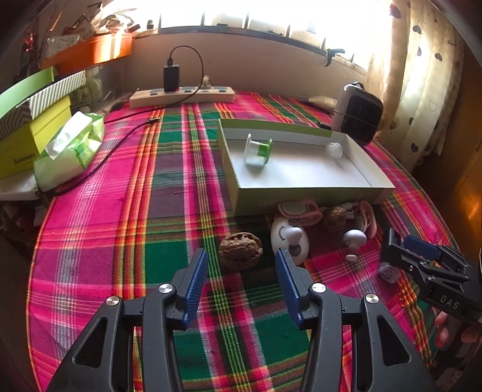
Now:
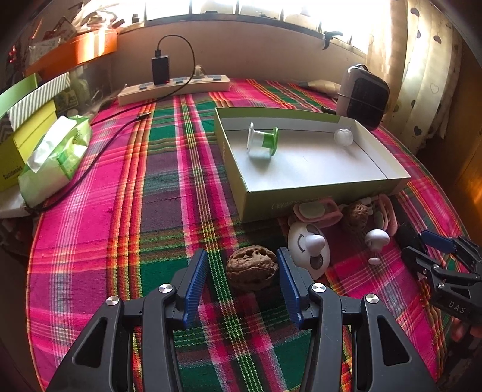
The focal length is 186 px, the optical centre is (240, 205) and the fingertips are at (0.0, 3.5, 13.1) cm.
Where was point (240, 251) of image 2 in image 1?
[231, 235]
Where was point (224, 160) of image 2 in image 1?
[223, 165]
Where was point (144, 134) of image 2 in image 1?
[154, 137]
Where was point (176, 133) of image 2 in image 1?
[183, 138]
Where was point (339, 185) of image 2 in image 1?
[321, 189]
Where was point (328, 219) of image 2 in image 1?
[309, 218]
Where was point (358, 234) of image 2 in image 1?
[337, 233]
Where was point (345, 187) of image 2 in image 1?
[327, 191]
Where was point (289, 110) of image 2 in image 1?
[286, 124]
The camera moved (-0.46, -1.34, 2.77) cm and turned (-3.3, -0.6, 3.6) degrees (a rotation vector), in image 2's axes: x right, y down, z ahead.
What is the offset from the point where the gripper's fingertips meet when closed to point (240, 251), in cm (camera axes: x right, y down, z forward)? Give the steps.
In image 1: (231, 235)
Lens distortion: small
Without the rotation = (231, 235) rotated by (3.3, 0.6, -3.6) degrees = (235, 225)
Shift in y = 225 - 251 = -26 px
Pixels from centre = 225 - 205 = 20 px
Depth = (focal length × move down - pixels from centre × move ahead) / shift = (186 × (-1.34) - 20 × 2.77) / (-26) = (-249.24 - 55.4) / (-26) = -304.64 / (-26) = 11.7 cm
Right of the camera = (x - centre x) × depth / focal length = (240 - 240) × 11.7 / 186 = 0.0 cm
Down from the camera = (y - centre y) × depth / focal length = (251 - 205) × 11.7 / 186 = 2.9 cm
Offset = (right, down, depth) - fingertips = (0.0, 2.9, 11.7) - (0.0, 3.5, 13.1) = (0.0, -0.6, -1.4) cm
Would the fingertips close on that exact spot? yes
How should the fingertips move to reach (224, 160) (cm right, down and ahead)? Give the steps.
In image 1: (223, 165)
Lens distortion: small
Without the rotation = (223, 165) rotated by (3.3, 0.6, -3.6) degrees = (222, 155)
Shift in y = 155 - 160 = -5 px, too small to triangulate
Depth ≈ 18.1 cm
Right of the camera = (x - centre x) × depth / focal length = (224 - 240) × 18.1 / 186 = -1.6 cm
Down from the camera = (y - centre y) × depth / focal length = (160 - 205) × 18.1 / 186 = -4.4 cm
Offset = (right, down, depth) - fingertips = (-1.6, -4.4, 18.1) - (0.0, 3.5, 13.1) = (-1.6, -7.9, 5.0) cm
Would the fingertips close on that exact spot? no
